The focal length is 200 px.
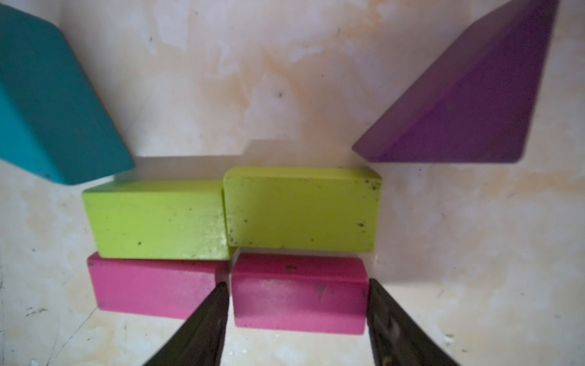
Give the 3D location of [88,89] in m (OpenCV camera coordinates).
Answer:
(-0.082, -0.034, 0.082)

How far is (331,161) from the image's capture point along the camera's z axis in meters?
0.090

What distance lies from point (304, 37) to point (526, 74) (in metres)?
0.067

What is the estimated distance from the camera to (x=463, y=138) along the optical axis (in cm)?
5.7

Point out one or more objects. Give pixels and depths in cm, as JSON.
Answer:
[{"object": "teal triangle", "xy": [53, 105], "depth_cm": 6.9}, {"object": "purple triangle", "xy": [468, 95], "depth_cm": 5.4}]

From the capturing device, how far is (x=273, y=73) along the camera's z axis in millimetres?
82

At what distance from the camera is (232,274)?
9.0cm

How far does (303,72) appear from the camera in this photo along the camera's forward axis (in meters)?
0.082

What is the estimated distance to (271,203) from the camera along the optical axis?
3.17 inches

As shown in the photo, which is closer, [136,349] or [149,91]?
[149,91]

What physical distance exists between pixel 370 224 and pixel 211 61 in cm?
8.7

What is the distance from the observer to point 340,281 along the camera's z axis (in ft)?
0.287

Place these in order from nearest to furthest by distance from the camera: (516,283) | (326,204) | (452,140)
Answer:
(452,140), (326,204), (516,283)

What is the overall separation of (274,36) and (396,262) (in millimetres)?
109

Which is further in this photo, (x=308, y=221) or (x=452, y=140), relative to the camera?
(x=308, y=221)

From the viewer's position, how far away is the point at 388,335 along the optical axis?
8.2 centimetres

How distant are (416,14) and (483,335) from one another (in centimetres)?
14.9

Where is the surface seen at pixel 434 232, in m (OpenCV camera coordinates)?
(0.066, 0.022, 0.095)
